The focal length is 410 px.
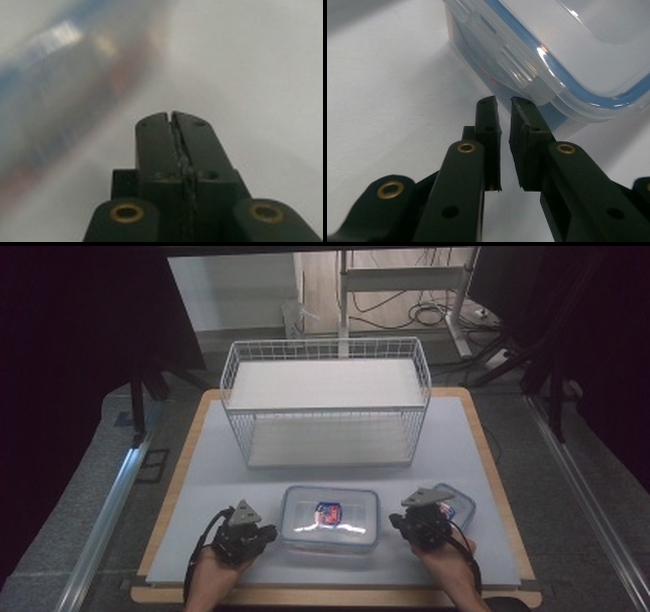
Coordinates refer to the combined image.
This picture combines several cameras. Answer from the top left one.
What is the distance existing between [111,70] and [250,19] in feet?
0.207

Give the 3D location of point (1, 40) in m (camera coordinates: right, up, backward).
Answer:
(-0.070, 0.035, -0.174)

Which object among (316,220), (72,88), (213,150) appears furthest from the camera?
(72,88)

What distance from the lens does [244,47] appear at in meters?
0.171

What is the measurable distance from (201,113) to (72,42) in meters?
0.063

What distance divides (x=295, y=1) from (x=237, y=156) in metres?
0.078

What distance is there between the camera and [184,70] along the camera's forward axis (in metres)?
0.167

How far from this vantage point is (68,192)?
0.145 meters

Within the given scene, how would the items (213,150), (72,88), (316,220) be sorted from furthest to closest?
1. (72,88)
2. (316,220)
3. (213,150)

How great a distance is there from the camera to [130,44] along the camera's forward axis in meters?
0.172

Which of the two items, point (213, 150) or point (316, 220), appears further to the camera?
point (316, 220)

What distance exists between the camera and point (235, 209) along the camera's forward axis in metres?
0.071

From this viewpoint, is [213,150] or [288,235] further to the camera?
[213,150]

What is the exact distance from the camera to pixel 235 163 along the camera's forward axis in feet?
0.491

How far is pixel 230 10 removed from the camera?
179 millimetres

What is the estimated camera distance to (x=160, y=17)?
17.8cm

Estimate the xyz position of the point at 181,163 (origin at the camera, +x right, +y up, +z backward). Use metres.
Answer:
(0.004, -0.009, -0.087)

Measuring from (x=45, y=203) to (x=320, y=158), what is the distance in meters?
0.100

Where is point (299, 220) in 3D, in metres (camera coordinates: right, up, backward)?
(0.023, -0.016, -0.069)

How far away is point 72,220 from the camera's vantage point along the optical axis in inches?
5.54

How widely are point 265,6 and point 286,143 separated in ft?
0.210
